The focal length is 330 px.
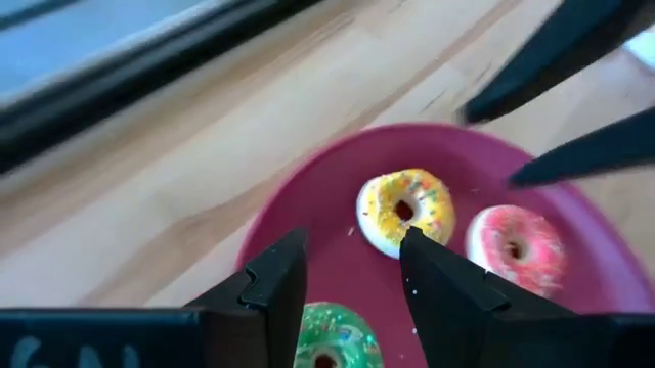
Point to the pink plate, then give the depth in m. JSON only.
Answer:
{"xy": [306, 189], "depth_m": 0.157}

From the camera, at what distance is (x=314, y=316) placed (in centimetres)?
13.3

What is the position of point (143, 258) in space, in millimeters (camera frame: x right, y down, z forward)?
(-86, 33, 152)

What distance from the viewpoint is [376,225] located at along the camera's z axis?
15.9cm

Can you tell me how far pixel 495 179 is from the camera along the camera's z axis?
0.624 feet

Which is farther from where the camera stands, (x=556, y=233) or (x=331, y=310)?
(x=556, y=233)

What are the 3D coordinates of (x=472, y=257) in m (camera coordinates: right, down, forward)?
(0.071, 0.035, 0.165)

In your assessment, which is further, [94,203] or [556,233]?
[556,233]

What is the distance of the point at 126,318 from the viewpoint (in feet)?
0.11

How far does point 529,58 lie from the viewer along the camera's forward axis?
0.296 ft

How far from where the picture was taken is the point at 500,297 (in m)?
0.06

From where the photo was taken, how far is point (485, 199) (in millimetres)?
190

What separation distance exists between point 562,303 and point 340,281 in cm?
11.7

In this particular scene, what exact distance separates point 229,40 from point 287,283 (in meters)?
0.19

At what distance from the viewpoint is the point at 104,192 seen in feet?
0.53

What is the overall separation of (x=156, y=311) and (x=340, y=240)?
0.438 feet

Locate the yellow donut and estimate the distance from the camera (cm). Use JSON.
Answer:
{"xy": [403, 209], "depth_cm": 16.8}

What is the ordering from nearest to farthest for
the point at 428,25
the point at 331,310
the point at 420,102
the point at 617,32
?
the point at 617,32
the point at 331,310
the point at 420,102
the point at 428,25
